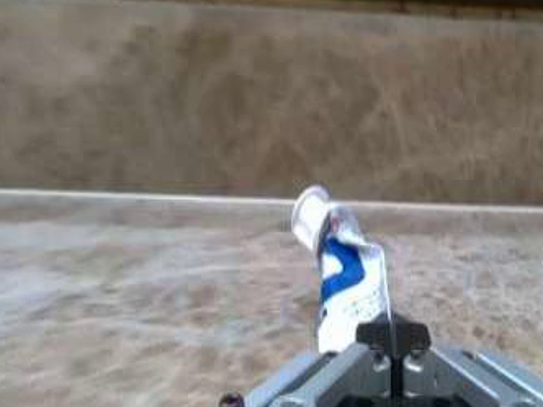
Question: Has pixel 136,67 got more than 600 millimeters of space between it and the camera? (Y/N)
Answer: N.

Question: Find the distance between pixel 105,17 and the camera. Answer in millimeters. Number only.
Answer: 441

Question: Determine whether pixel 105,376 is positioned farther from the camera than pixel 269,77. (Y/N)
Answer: N.

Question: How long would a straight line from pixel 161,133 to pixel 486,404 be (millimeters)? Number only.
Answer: 363

